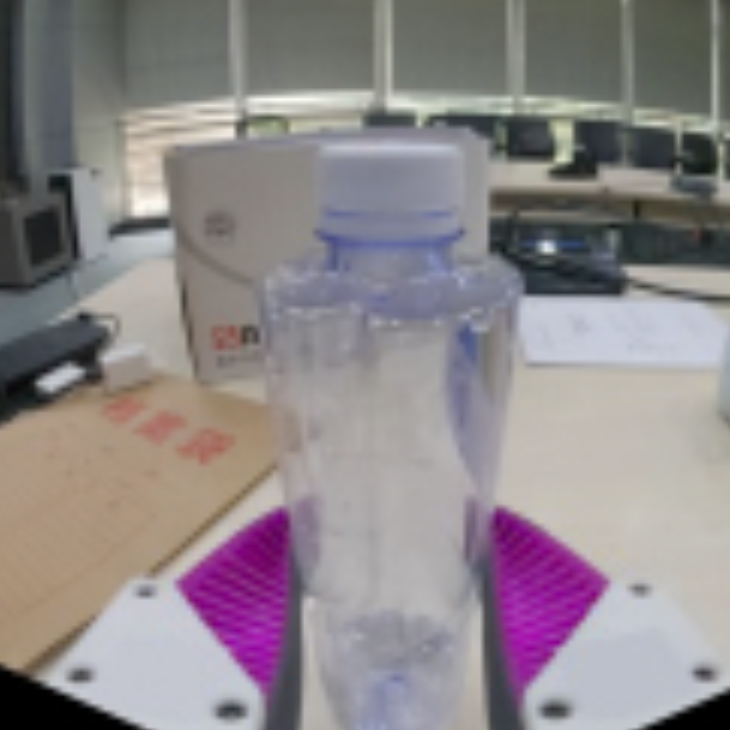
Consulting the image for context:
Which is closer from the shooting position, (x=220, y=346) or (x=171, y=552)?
(x=171, y=552)

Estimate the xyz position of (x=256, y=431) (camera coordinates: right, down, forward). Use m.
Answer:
(-0.088, 0.055, 0.422)

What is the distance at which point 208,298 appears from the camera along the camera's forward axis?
46.6 centimetres

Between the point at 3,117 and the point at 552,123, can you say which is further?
the point at 552,123

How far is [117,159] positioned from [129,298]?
4.732 m

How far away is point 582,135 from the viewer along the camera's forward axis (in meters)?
4.571

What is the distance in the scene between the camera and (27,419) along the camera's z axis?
16.61 inches

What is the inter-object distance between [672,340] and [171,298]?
662mm

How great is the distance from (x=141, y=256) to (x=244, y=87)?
2040 millimetres

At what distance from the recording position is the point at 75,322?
0.563 m

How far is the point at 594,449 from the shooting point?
1.259 feet

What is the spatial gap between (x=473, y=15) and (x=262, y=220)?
205.32 inches

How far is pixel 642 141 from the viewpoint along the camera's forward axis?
4627 mm

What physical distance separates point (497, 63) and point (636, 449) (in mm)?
5309

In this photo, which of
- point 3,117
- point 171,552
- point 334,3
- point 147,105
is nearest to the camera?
point 171,552

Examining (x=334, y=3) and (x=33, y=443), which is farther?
(x=334, y=3)

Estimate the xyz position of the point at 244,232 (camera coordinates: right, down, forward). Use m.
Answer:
(-0.109, -0.116, 0.451)

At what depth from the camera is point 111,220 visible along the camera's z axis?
4561mm

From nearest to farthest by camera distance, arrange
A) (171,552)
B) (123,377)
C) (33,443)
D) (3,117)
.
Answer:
1. (171,552)
2. (33,443)
3. (123,377)
4. (3,117)

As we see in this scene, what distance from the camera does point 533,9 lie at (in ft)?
14.006

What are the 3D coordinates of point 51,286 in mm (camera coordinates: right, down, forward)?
(-2317, -507, 3348)

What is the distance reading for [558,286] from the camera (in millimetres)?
699

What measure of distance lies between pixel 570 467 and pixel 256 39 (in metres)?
5.252
